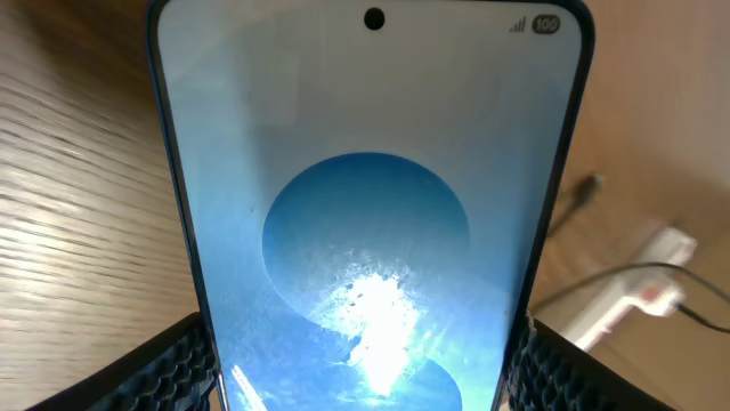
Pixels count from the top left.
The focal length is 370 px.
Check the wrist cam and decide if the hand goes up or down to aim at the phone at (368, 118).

up

